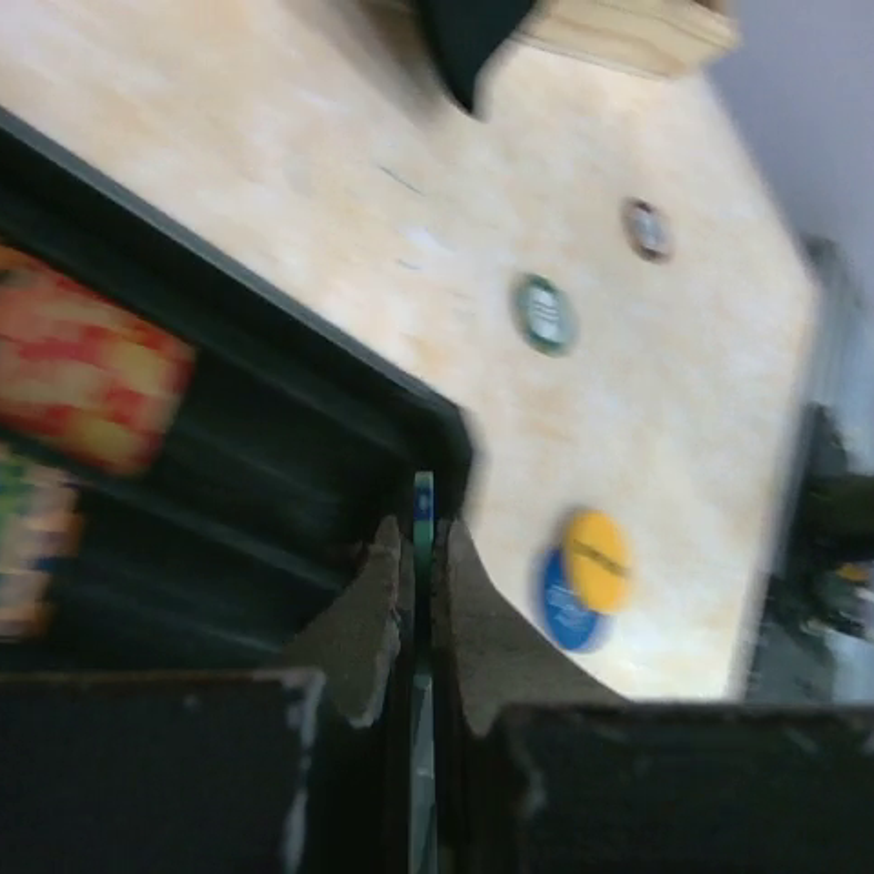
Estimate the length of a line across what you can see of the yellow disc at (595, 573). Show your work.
Physical span: about 4.5 cm
Edge pixels: (595, 512), (595, 610)
Apparent span = 610 - 512 = 98 px
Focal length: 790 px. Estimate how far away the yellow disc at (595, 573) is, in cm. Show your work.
Depth = focal length * physical span / apparent span = 790 * 4.5 / 98 = 36.3 cm
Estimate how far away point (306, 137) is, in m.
0.301
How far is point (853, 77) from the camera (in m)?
0.642
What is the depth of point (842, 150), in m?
0.683
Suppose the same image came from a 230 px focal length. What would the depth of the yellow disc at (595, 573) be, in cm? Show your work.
Depth = focal length * physical span / apparent span = 230 * 4.5 / 98 = 10.6 cm
